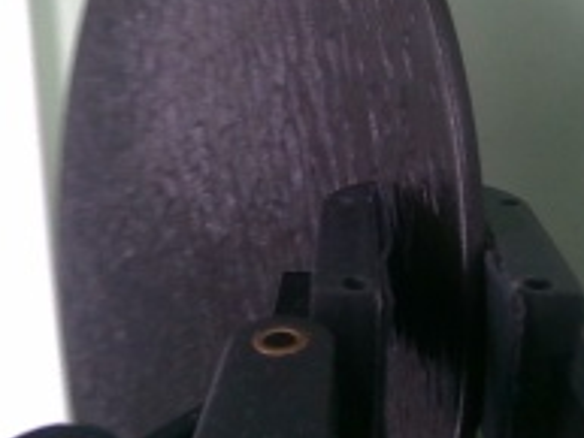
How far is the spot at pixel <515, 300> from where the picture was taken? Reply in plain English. The spot at pixel <515, 300> appears at a camera distance of 7.3cm.
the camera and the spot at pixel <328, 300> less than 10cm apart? Yes
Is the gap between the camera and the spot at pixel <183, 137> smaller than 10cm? No
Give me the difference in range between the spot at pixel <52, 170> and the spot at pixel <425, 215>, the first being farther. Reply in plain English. The depth of the spot at pixel <52, 170> exceeds that of the spot at pixel <425, 215> by 19.9cm.
